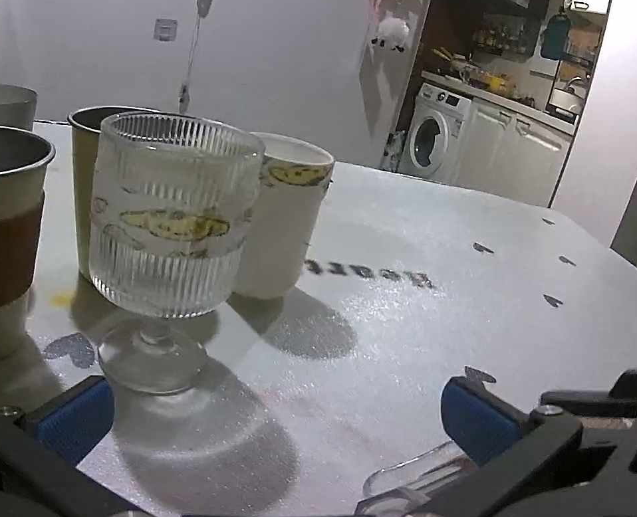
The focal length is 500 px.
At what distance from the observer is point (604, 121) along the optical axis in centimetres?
175.7

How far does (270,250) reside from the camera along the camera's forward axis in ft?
0.993

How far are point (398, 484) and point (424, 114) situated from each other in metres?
3.179

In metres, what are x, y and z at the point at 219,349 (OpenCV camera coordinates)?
(-0.055, 0.051, 0.268)

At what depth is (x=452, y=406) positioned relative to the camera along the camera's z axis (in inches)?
5.15

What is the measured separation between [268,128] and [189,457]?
3.747 ft

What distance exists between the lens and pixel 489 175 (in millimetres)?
2483

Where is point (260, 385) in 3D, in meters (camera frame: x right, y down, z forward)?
(-0.029, 0.066, 0.249)

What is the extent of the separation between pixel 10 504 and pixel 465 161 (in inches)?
112.49

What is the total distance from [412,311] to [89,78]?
1.059m

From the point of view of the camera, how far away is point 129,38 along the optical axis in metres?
1.056

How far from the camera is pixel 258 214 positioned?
289 millimetres

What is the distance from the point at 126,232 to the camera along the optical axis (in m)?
0.180

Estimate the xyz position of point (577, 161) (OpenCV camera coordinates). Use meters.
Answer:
(1.120, -0.417, 1.905)

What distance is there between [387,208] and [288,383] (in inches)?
14.40

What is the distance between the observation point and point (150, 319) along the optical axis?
24.3 cm

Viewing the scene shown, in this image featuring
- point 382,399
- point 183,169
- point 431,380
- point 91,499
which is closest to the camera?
point 91,499

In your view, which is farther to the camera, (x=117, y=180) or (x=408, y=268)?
(x=408, y=268)

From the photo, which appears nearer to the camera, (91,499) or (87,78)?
(91,499)

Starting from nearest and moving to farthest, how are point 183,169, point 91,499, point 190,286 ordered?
point 91,499
point 183,169
point 190,286

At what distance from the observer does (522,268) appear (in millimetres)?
529

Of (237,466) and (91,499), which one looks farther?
(237,466)

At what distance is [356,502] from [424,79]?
3.349 meters
